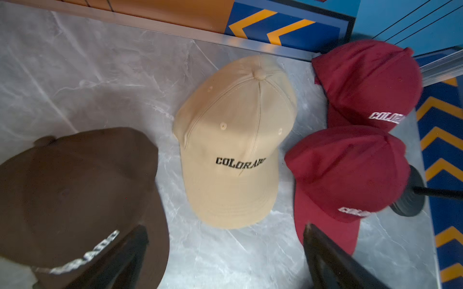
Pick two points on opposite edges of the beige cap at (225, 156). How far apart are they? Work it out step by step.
True size ≈ 24.7 cm
Edge pixels: (209, 224), (250, 56)
Size in the image = √((250 - 209)² + (224 - 56)²) = 173 px
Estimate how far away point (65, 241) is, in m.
0.145
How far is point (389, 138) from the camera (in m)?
0.244
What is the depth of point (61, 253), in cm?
14.6
